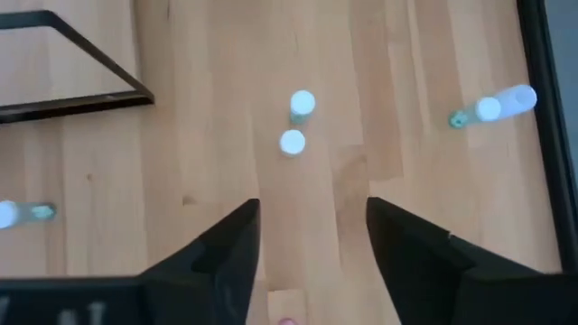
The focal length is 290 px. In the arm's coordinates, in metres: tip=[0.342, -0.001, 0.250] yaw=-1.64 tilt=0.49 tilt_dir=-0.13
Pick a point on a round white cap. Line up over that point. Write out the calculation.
Round white cap: pixel (292, 143)
Spot straight below the gripper: (289, 201)
Offset right in the picture ≈ 0.001 m
Offset up in the picture ≈ 0.062 m
Picture right, in the arm's axes = (cos(yaw), sin(yaw)) = (cos(-1.64), sin(-1.64)) = (-0.069, -0.998)
Picture up, in the arm's axes = (-sin(yaw), cos(yaw)) = (0.998, -0.069)
Move = offset right × picture right + offset up × picture up = 0.001 × (-0.069, -0.998) + 0.062 × (0.998, -0.069) = (0.062, -0.005) m
Target = tip + move = (0.342, -0.001) + (0.062, -0.005) = (0.404, -0.006) m
Distance to move = √(0.062² + (-0.005)²) = 0.062 m
Already lined up (within 0.02 m)? 0.062 ≥ 0.02, so no
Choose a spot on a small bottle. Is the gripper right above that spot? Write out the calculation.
Small bottle: pixel (19, 213)
Spot straight below the gripper: (289, 201)
Offset right in the picture ≈ -0.289 m
Offset up in the picture ≈ -0.012 m
Picture right, in the arm's axes = (cos(yaw), sin(yaw)) = (cos(-1.64), sin(-1.64)) = (-0.069, -0.998)
Picture up, in the arm's axes = (-sin(yaw), cos(yaw)) = (0.998, -0.069)
Move = offset right × picture right + offset up × picture up = -0.289 × (-0.069, -0.998) + (-0.012) × (0.998, -0.069) = (0.008, 0.289) m
Target = tip + move = (0.342, -0.001) + (0.008, 0.289) = (0.350, 0.288) m
Distance to move = √(0.008² + 0.289²) = 0.289 m
Lined up (within 0.02 m)? 0.289 ≥ 0.02, so no
